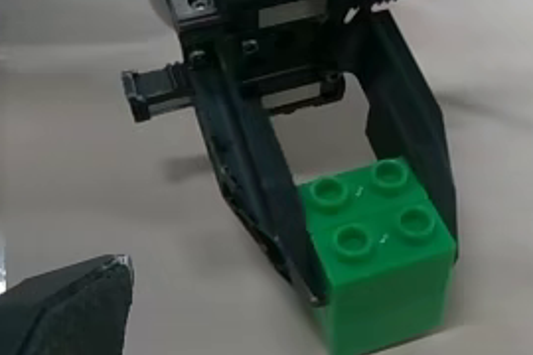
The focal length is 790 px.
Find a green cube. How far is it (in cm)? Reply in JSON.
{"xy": [383, 243], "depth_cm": 18.0}
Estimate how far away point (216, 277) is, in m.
0.216
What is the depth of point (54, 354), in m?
0.075
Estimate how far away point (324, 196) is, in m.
0.185
